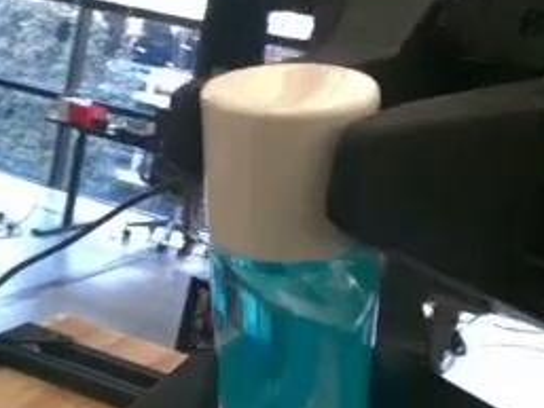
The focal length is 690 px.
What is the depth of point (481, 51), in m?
0.155
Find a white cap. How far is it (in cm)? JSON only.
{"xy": [280, 106], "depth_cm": 8.4}
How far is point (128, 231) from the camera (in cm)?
468.4
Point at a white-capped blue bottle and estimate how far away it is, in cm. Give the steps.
Location: (295, 273)
Opposite edges: (217, 346), (371, 344)
Apparent span = √((371 - 217)² + (346 - 344)²) = 154 px
Real span ≈ 2.2 cm
Depth = focal length × real span / apparent span = 690 × 2.2 / 154 = 9.9 cm
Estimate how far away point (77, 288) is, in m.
3.518
